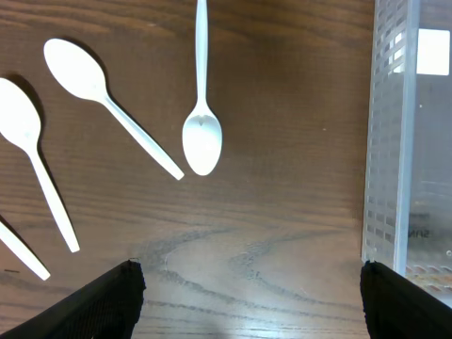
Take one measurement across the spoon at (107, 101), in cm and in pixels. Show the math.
Actual size ≈ 17.5 cm
Endpoints: (47, 41), (182, 176)
Apparent size = sqrt((182 - 47)^2 + (176 - 41)^2) = 191 px
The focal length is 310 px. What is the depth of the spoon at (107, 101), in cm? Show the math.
Depth = focal length * actual size / apparent size = 310 * 17.5 / 191 = 28.4 cm
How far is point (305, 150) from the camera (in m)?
0.300
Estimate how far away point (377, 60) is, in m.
0.294
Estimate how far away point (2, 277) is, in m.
0.285
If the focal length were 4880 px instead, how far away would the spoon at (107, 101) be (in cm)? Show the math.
Depth = focal length * actual size / apparent size = 4880 * 17.5 / 191 = 447.1 cm
